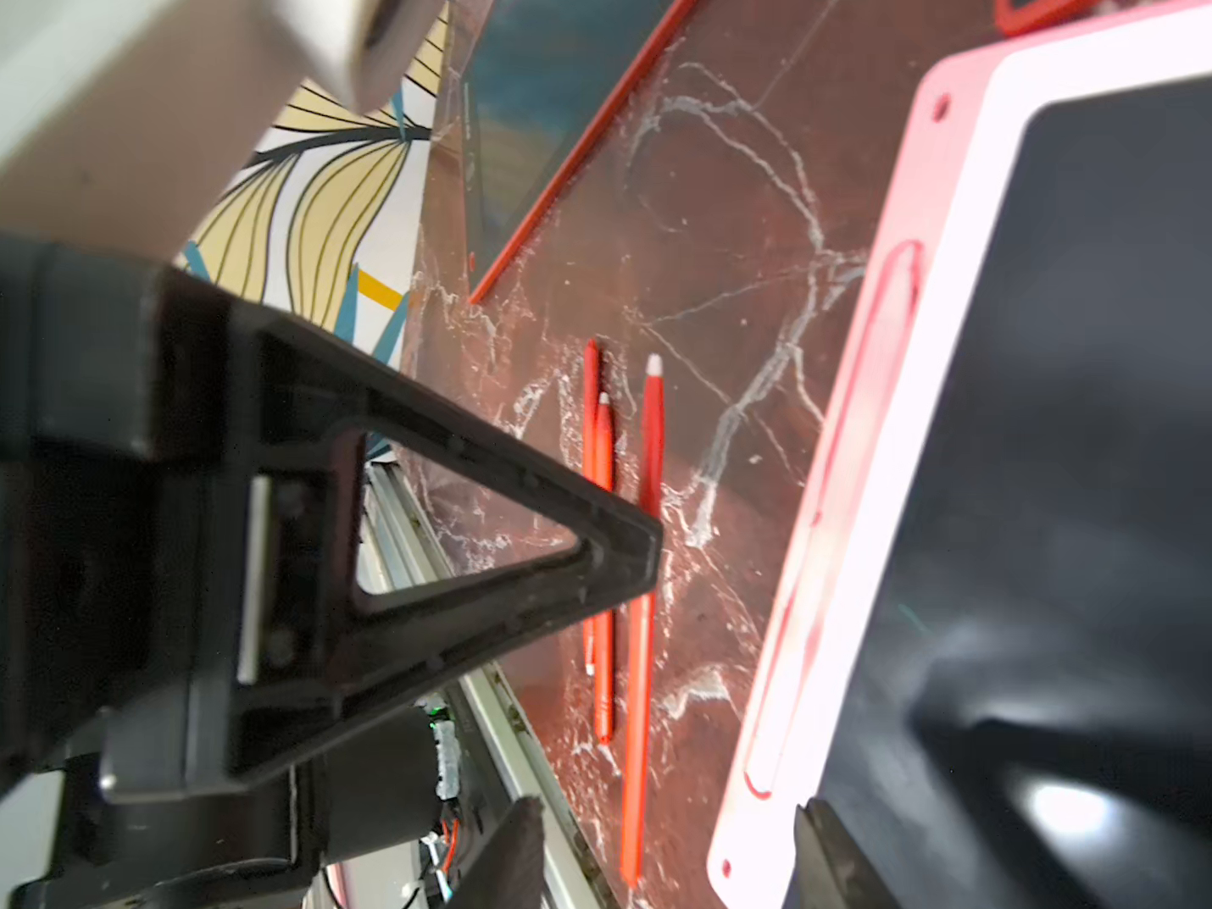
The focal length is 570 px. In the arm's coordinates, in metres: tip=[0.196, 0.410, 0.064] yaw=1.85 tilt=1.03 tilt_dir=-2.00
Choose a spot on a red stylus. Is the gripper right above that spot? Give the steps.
Red stylus: pixel (653, 411)
Where the gripper would land: (840, 770)
Error right in the image ≈ -0.039 m
Error up in the image ≈ 0.080 m
Image right, in the arm's axes = (cos(yaw), sin(yaw)) = (cos(1.85), sin(1.85)) = (-0.276, 0.961)
Image up, in the arm's axes = (-sin(yaw), cos(yaw)) = (-0.961, -0.276)
Move = error right × image right + error up × image up = -0.039 × (-0.276, 0.961) + 0.080 × (-0.961, -0.276) = (-0.066, -0.060) m
Target = tip + move = (0.196, 0.410) + (-0.066, -0.060) = (0.130, 0.350) m
Length of the move = √((-0.066)² + (-0.060)²) = 0.089 m
Lined up (within 0.02 m)? 0.089 ≥ 0.02, so no
